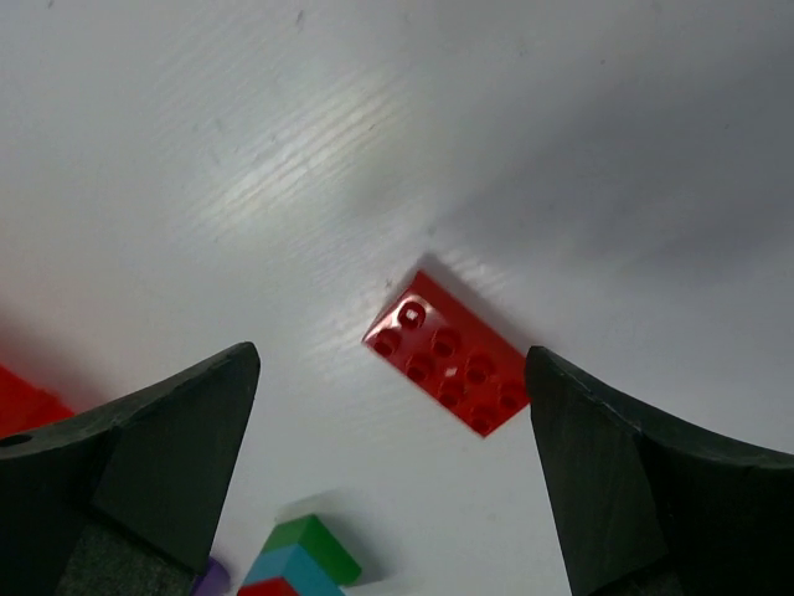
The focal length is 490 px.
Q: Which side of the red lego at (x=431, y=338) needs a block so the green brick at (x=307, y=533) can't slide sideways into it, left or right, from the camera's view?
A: Left
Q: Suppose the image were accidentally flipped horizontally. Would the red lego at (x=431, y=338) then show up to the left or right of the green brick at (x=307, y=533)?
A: Left
